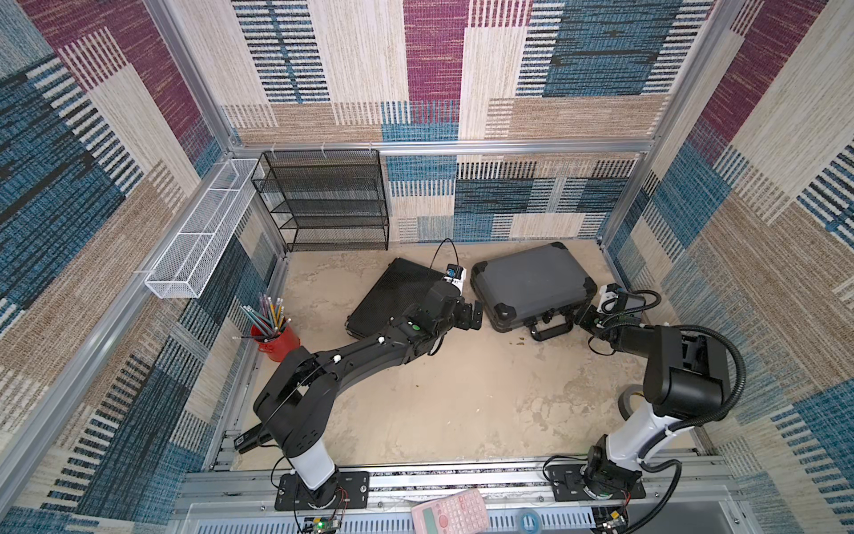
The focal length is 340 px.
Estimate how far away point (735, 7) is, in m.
0.710
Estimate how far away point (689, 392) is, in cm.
48.8
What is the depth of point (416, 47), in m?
0.771
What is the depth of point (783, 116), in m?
0.622
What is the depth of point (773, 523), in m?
0.681
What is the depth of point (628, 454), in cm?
61.3
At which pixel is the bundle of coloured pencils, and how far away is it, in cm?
(275, 322), 90.2 cm
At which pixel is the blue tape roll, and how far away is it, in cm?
(530, 522), 71.2 cm
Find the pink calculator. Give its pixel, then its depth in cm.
(464, 513), 71.0 cm
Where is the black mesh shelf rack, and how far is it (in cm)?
(316, 200), 111.3 cm
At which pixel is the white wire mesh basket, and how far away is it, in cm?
(187, 265), 72.1 cm
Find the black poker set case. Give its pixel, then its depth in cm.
(384, 299), 102.5 cm
